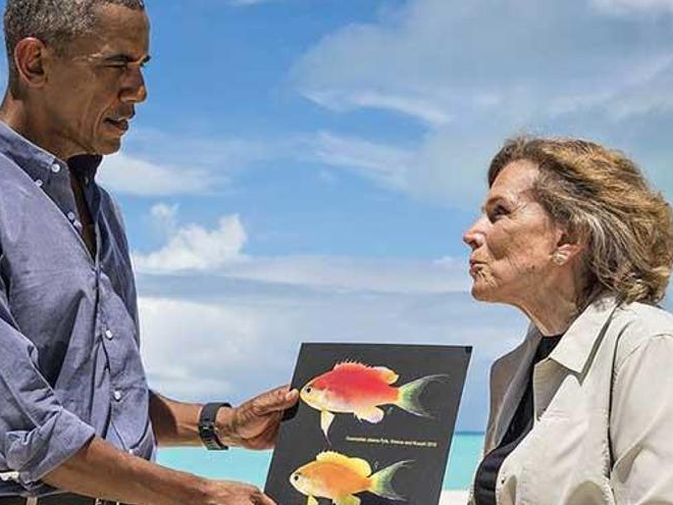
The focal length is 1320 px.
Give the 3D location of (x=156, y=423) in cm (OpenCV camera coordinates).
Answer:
(-50, 48, 364)

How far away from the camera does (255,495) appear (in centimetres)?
310

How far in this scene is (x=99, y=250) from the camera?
3.22 metres

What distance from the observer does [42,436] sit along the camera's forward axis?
9.09ft

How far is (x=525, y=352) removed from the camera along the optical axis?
3655 millimetres

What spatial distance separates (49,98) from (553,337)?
143 centimetres

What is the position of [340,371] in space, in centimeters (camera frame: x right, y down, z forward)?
(1, 31, 346)

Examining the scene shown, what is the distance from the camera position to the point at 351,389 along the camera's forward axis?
3424 mm

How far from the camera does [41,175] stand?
309 centimetres

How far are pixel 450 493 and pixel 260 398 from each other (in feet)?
33.1

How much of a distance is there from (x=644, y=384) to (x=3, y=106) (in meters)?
1.66

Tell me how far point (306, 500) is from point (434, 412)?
42cm

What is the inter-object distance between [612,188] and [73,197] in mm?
1345

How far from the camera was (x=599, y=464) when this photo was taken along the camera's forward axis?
3.08 meters

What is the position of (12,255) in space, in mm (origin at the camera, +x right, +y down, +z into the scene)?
(-720, 7, 2910)

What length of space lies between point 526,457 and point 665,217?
2.34 ft

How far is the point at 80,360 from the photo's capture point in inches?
117

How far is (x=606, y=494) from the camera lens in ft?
10.1
